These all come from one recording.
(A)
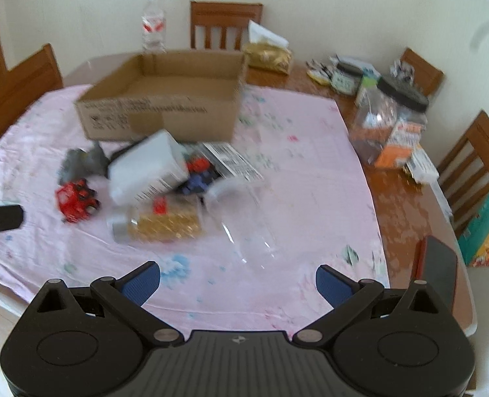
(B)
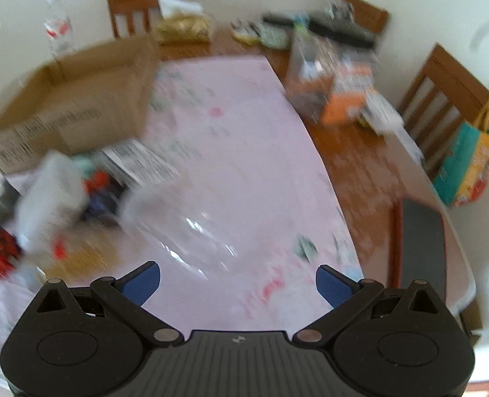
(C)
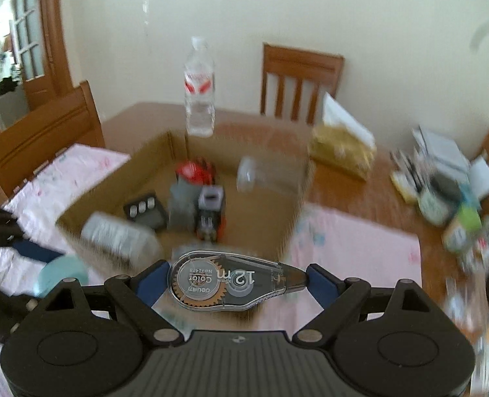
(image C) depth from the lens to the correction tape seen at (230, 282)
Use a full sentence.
The camera is separated from the correction tape seen at (230, 282) by 128 millimeters.
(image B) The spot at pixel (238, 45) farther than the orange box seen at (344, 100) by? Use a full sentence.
The extra depth of the spot at pixel (238, 45) over the orange box seen at (344, 100) is 189 millimeters.
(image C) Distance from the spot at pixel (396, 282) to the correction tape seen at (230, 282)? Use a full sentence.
The vector from the correction tape seen at (230, 282) to the spot at pixel (396, 282) has a length of 263 millimeters.
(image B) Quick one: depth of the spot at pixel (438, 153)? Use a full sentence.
In camera coordinates, the spot at pixel (438, 153) has a depth of 663 millimeters.
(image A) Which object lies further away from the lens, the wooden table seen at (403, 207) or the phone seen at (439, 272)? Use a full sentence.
Ranking the wooden table seen at (403, 207) and the phone seen at (439, 272) by depth, the farther comes out as the wooden table.
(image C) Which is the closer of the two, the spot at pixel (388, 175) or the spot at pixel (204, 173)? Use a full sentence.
Of the two, the spot at pixel (388, 175) and the spot at pixel (204, 173), the one nearest the camera is the spot at pixel (204, 173).
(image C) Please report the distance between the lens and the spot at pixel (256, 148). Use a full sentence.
The distance from the camera to the spot at pixel (256, 148) is 355 millimeters.
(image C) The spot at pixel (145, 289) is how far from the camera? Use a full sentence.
The spot at pixel (145, 289) appears at a camera distance of 103 millimeters.
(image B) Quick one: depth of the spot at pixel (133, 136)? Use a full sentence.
The scene depth at the spot at pixel (133, 136) is 257 millimeters.
